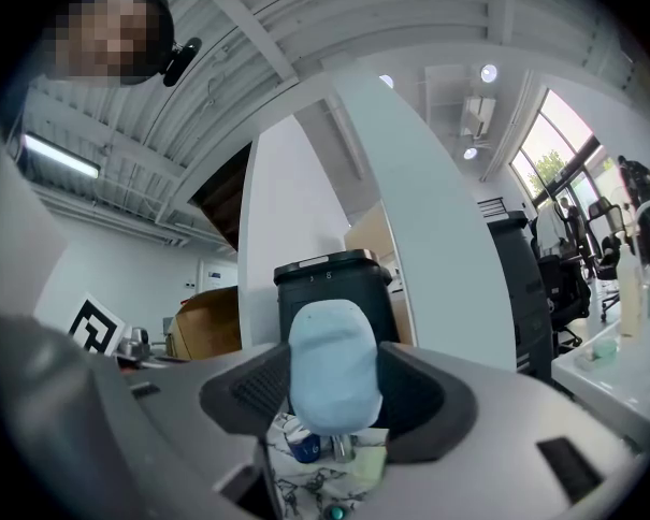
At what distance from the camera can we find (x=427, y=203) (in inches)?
12.41

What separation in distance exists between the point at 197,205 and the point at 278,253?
1854 millimetres

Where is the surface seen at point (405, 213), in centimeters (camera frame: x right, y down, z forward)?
(18.0, -10.6, 33.4)

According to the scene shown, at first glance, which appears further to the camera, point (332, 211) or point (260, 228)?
point (332, 211)

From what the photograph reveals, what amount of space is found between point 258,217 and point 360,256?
767 mm

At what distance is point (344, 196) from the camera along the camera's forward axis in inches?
240.32

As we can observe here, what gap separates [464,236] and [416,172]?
192mm

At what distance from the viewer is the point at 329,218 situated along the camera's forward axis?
2.455 m

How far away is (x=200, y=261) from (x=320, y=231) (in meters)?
2.837

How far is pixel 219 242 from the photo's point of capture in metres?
3.019

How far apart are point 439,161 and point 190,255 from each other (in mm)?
4004

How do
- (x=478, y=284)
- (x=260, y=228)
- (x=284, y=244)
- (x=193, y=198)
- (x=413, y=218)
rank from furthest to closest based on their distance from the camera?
(x=193, y=198)
(x=284, y=244)
(x=260, y=228)
(x=413, y=218)
(x=478, y=284)

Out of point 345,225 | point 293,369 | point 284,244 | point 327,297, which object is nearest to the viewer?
point 293,369

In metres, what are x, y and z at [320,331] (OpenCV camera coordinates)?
(-0.003, 0.043, 0.093)

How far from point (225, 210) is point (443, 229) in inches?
100.72

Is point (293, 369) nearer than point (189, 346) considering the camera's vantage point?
Yes

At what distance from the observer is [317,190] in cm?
229.5

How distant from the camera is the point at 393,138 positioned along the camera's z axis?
1.256ft

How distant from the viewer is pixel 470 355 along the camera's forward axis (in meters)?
0.219

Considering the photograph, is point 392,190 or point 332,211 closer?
point 392,190

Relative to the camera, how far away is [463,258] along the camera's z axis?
263 millimetres

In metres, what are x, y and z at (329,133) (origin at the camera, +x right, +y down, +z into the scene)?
(0.102, -3.872, 4.271)

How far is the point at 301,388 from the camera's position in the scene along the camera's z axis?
86 millimetres
